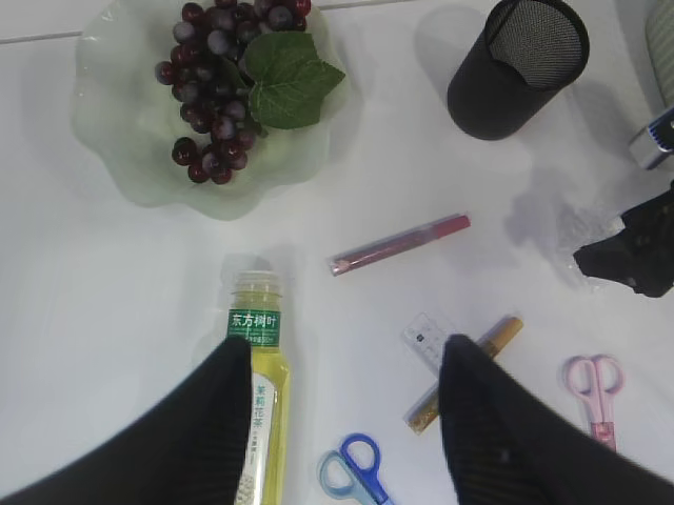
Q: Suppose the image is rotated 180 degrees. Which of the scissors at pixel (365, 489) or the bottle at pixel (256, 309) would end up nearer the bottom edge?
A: The bottle
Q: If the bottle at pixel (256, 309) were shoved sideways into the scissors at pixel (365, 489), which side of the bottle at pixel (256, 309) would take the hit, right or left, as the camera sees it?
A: Right
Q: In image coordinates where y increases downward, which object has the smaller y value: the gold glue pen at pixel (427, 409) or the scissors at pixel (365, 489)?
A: The gold glue pen
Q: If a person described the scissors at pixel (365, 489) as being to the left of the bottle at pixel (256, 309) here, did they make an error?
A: Yes
